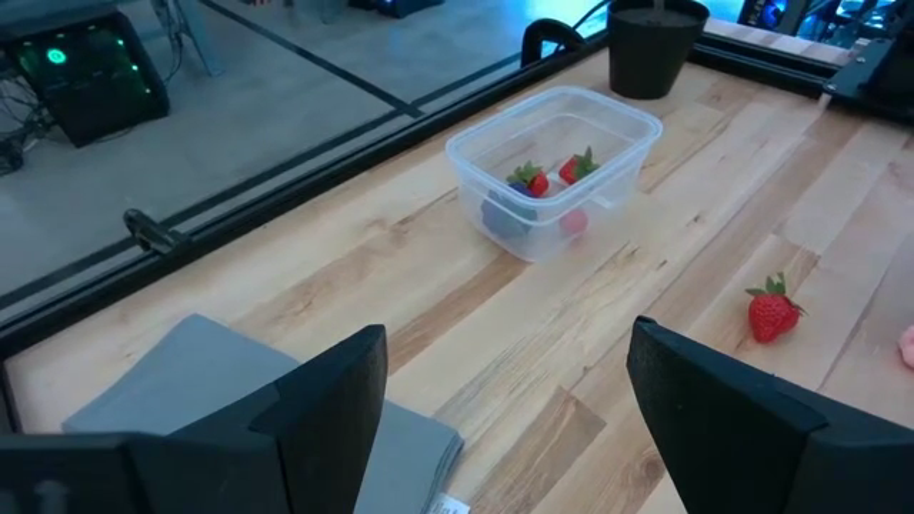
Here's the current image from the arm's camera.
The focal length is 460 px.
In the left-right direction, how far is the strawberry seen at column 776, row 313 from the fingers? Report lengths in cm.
right by 21.9
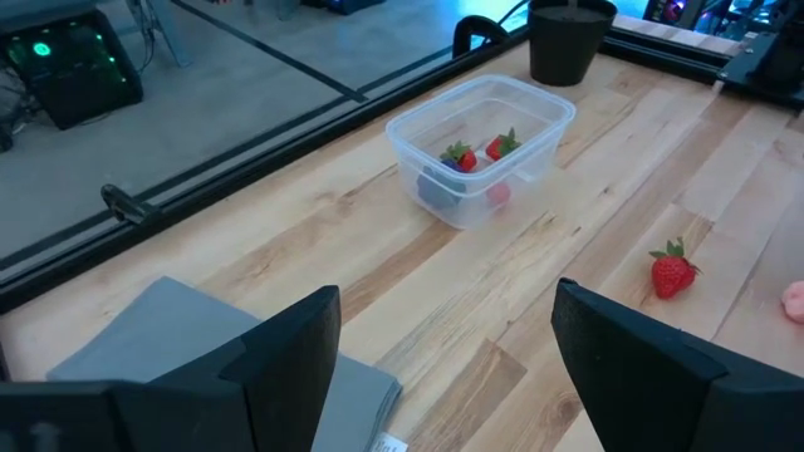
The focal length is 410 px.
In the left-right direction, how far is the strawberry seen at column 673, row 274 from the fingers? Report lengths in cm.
right by 21.4
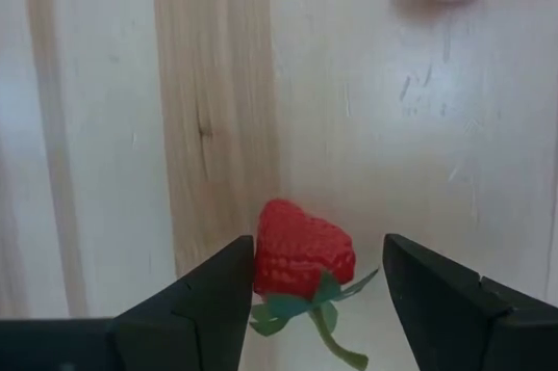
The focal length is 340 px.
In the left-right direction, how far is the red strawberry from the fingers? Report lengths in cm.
left by 0.6
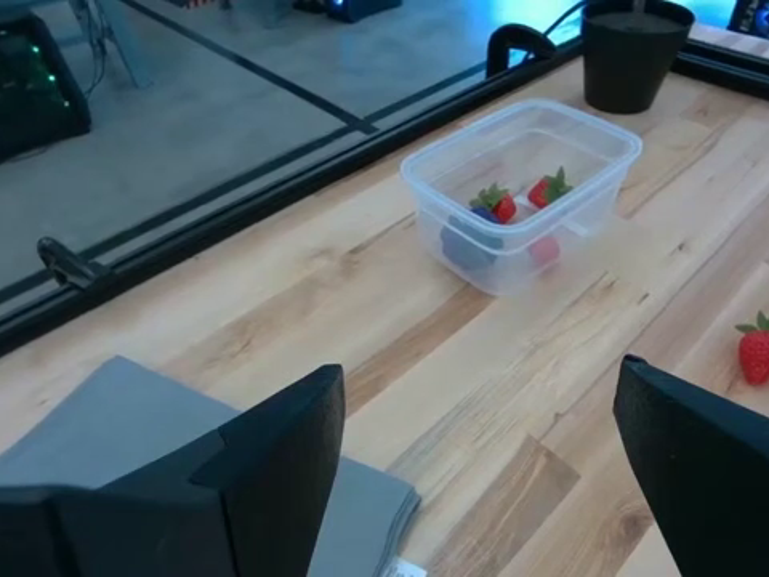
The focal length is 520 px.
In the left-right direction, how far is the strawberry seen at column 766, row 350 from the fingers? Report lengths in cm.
right by 21.2
